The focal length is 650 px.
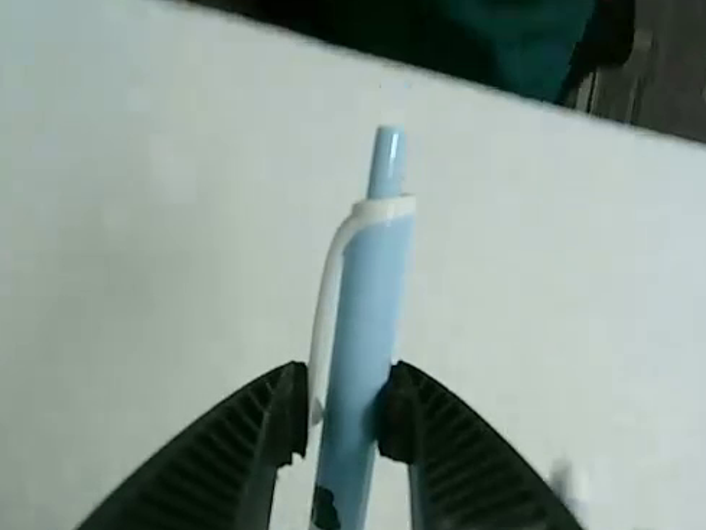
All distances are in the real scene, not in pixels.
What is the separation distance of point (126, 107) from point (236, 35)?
0.082 meters

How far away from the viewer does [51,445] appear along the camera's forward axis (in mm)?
319

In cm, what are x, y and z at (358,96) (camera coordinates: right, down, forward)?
(0.3, -10.1, 39.4)

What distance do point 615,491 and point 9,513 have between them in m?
0.287

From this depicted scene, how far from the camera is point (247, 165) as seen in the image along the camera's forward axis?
0.377 metres

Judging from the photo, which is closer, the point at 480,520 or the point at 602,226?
the point at 480,520

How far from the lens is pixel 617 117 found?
1.274 meters

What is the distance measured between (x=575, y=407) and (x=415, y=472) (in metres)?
0.244

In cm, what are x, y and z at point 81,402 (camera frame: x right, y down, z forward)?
(-13.7, 6.9, 32.7)

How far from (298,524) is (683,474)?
7.32 inches

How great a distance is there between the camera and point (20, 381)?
1.088 feet

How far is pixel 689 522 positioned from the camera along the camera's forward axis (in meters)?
0.303

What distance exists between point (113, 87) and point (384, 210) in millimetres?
315

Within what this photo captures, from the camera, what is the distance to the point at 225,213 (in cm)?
36.8

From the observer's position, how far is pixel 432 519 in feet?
0.302

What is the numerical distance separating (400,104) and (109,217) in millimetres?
181

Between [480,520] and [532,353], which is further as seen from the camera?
[532,353]

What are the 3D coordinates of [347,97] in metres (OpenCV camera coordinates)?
(-0.003, -0.100, 0.394)

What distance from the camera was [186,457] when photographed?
107 mm

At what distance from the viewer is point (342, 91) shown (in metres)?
0.396

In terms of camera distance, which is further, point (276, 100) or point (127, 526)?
point (276, 100)
